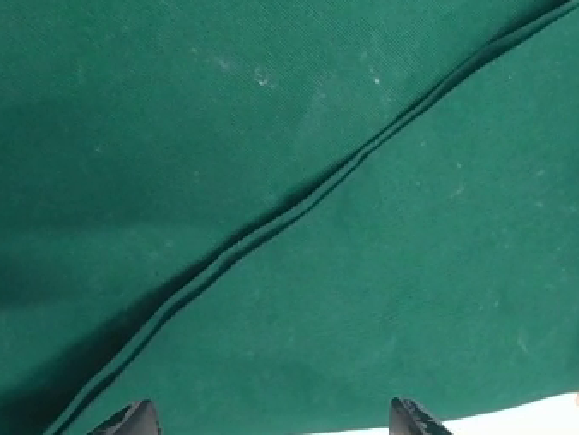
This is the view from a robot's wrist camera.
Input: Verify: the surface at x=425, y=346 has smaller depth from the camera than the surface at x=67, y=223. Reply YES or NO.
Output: NO
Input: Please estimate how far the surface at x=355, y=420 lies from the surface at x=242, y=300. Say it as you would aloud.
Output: eight centimetres
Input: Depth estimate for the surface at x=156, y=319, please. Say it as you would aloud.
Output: eighteen centimetres
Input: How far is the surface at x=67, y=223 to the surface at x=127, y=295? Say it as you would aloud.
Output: three centimetres
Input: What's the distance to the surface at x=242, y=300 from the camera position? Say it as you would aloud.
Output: twenty centimetres
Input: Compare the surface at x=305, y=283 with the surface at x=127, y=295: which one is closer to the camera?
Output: the surface at x=127, y=295
